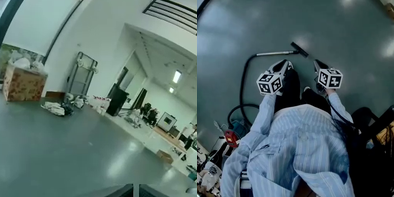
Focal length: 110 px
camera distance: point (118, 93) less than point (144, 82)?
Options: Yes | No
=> Yes
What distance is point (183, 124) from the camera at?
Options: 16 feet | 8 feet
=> 16 feet
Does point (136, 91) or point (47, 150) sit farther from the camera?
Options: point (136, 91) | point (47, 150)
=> point (136, 91)
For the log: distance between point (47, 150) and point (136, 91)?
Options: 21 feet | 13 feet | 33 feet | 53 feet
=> 21 feet
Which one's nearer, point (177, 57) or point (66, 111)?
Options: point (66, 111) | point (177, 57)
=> point (66, 111)
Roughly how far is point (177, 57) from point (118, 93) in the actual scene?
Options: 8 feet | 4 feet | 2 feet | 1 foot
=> 8 feet
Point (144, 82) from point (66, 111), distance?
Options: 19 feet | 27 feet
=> 19 feet
